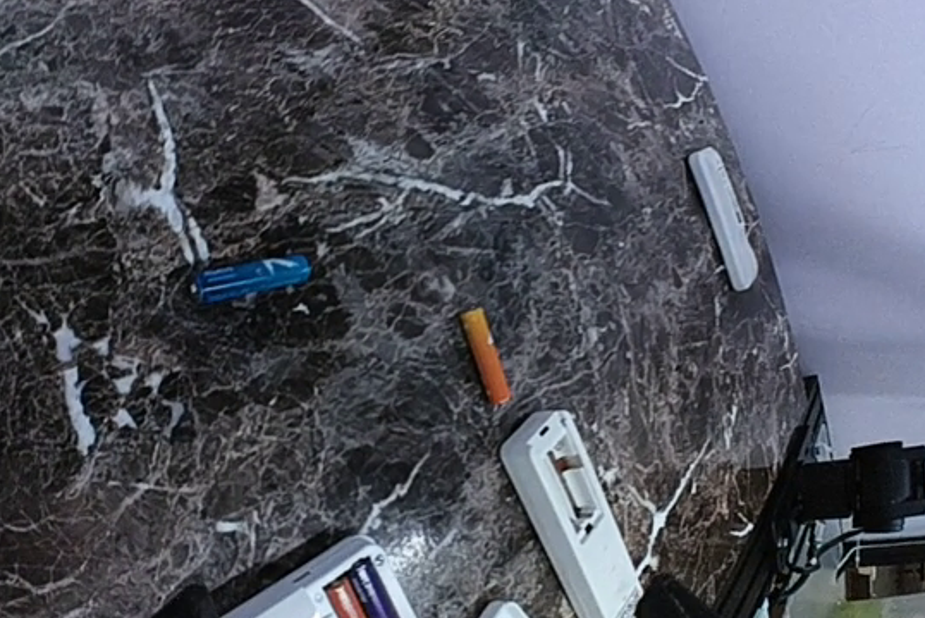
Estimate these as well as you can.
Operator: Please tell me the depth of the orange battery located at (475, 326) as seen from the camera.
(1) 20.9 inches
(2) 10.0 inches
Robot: 2
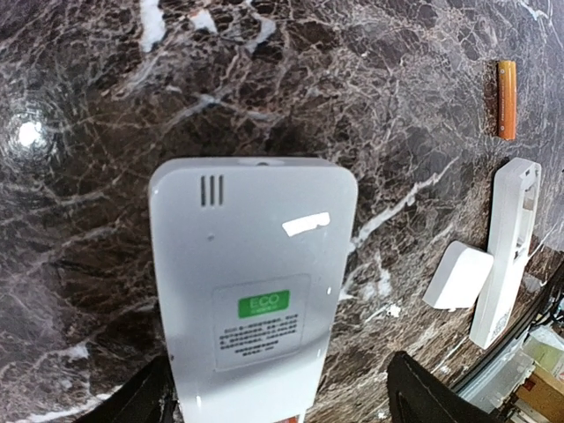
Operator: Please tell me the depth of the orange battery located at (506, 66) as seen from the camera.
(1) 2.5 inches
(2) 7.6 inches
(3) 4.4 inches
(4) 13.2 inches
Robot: 3
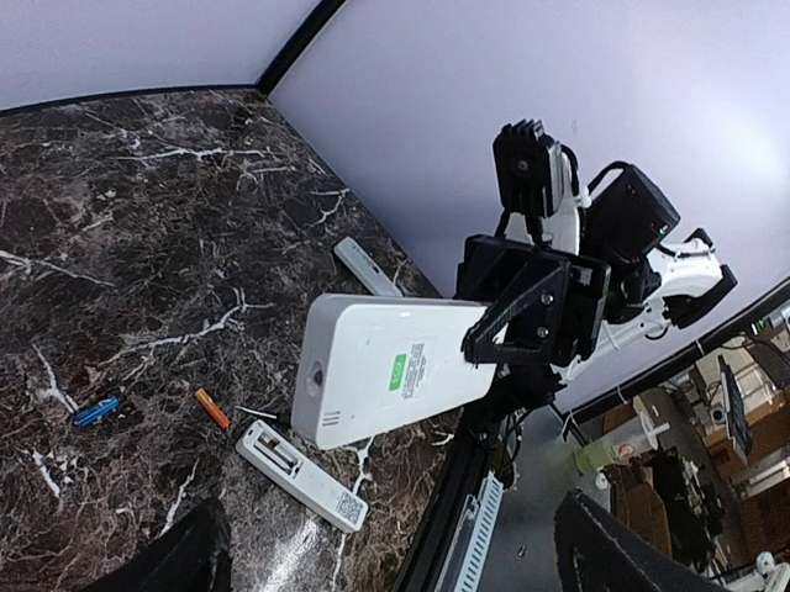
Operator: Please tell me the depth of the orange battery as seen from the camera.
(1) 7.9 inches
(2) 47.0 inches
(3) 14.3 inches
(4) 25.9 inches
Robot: 3
